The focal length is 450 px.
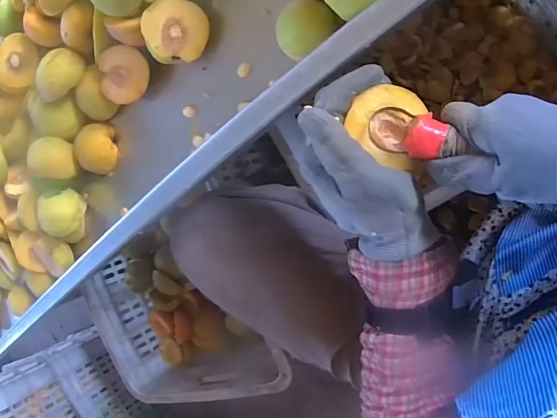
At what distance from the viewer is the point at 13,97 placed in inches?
18.72

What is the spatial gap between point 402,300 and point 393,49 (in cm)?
40.0

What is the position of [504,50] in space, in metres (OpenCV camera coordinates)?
(0.283, -0.194, 0.482)

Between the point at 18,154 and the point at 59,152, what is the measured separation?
107 mm

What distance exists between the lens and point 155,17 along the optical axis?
1.143 feet

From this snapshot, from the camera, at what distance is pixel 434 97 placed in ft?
1.927

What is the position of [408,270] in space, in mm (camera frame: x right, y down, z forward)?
(87, 43, 292)

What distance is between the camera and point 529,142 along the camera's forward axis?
21.9 cm

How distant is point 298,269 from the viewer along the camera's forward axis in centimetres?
36.8

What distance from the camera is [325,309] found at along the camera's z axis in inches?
14.96

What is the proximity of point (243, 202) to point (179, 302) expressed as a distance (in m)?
0.412

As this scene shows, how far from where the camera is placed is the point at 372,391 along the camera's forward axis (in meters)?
0.319

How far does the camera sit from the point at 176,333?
761mm

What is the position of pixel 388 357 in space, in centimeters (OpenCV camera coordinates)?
(7.6, 11.0, 30.4)

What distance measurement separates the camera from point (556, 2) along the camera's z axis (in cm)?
34.7
